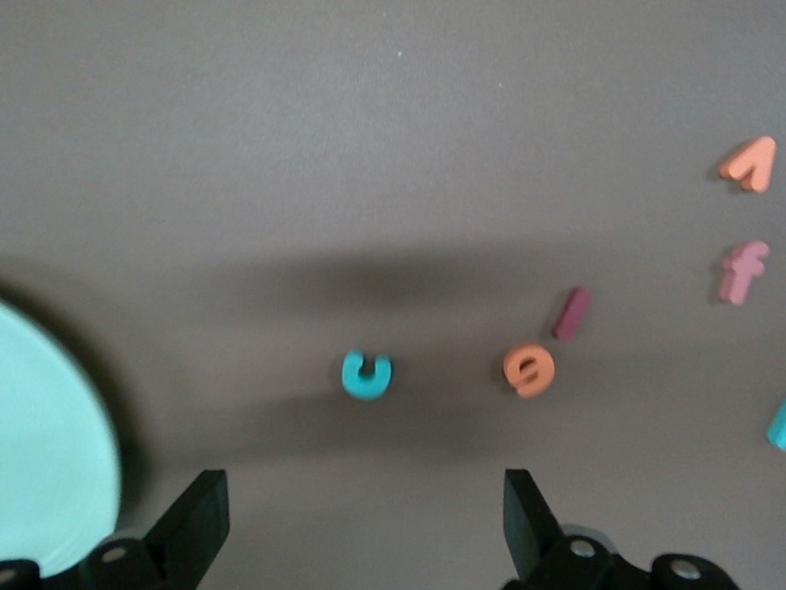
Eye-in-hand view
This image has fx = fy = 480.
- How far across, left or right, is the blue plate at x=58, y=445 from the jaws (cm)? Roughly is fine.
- 16 centimeters to the left
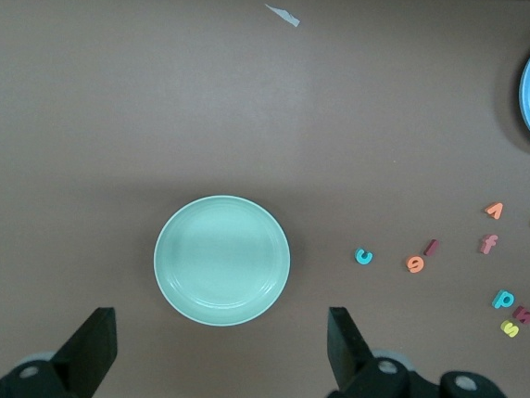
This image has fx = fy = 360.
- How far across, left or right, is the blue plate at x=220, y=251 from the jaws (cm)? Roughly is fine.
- 3 centimeters to the left
